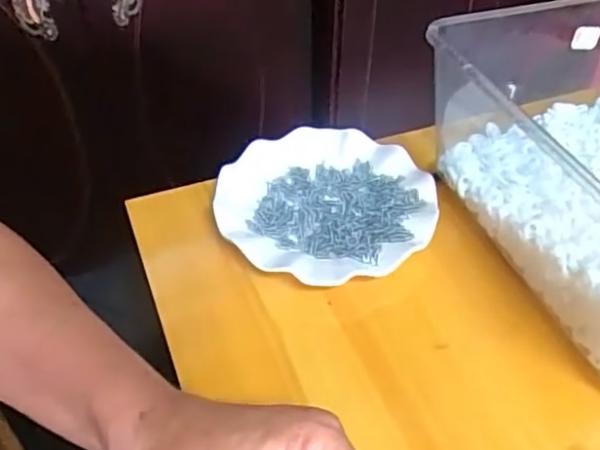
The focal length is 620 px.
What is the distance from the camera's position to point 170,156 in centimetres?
92.1

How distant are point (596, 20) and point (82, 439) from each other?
0.519 meters

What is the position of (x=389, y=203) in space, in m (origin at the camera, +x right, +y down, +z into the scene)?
(0.076, -0.019, 0.529)

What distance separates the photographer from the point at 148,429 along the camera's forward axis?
27.6 centimetres

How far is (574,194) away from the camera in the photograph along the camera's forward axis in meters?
0.486

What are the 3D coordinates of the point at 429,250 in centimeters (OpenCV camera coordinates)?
(10.7, 2.1, 51.3)

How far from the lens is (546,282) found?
43.3cm

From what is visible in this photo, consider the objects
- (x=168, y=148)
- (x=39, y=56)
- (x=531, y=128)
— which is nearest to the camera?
(x=531, y=128)

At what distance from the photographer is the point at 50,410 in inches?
12.51

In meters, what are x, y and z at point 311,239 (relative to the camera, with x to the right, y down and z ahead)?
(0.009, 0.012, 0.506)

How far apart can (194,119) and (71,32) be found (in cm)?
21.0

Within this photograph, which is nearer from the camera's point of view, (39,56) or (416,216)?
(416,216)

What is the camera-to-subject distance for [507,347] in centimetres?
43.7

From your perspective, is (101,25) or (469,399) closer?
(469,399)

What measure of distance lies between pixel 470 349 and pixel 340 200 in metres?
0.174

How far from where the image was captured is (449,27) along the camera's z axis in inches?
19.84

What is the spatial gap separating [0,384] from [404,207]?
329 millimetres

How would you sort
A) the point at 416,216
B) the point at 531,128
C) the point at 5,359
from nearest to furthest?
1. the point at 5,359
2. the point at 531,128
3. the point at 416,216

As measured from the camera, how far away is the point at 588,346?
1.357ft

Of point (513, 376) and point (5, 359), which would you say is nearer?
point (5, 359)

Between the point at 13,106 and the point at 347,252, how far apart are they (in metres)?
0.547

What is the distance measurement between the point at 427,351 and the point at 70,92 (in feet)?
1.996

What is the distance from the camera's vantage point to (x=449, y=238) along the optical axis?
0.523 m
